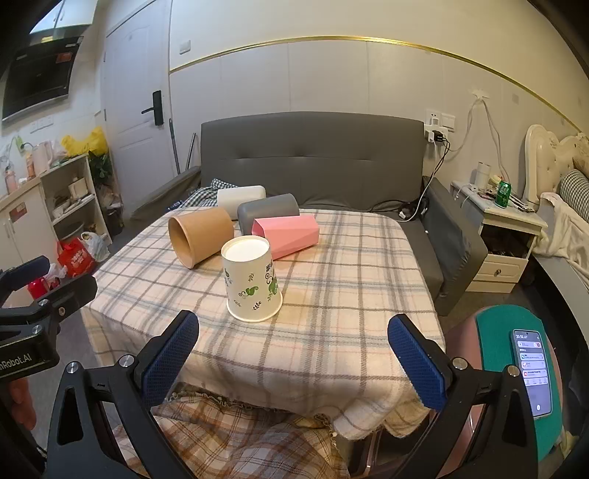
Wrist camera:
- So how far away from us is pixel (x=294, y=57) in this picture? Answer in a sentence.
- It's 860 mm away.
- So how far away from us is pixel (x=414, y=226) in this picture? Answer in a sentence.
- It's 888 mm away.
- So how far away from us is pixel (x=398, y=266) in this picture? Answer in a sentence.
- It's 341 mm away.
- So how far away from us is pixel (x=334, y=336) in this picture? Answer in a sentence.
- It's 237 mm away.
